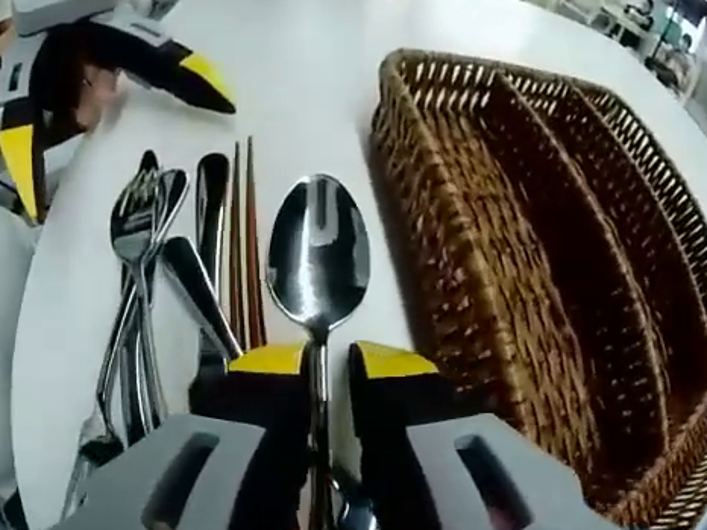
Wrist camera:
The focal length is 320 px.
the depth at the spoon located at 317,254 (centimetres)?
approximately 15.1 cm
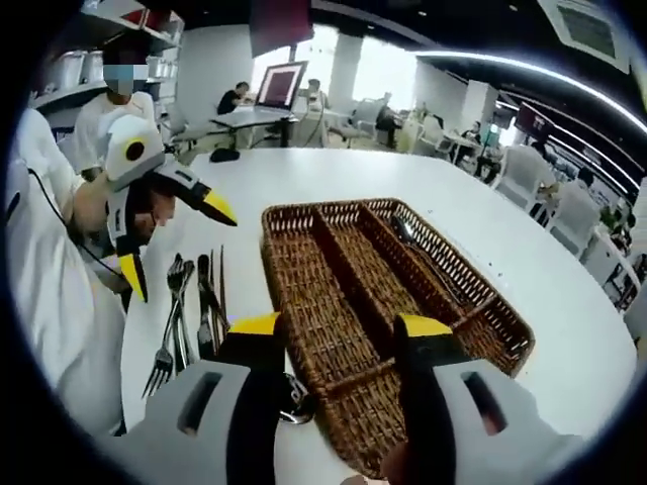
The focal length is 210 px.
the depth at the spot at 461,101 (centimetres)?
approximately 394.6 cm
